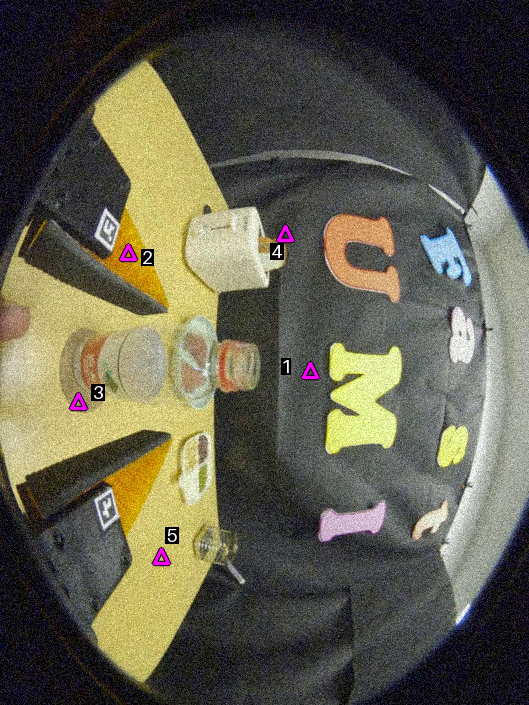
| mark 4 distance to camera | 0.691 m |
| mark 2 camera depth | 0.090 m |
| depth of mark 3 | 0.174 m |
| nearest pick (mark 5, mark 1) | mark 5 |
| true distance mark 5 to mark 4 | 0.896 m |
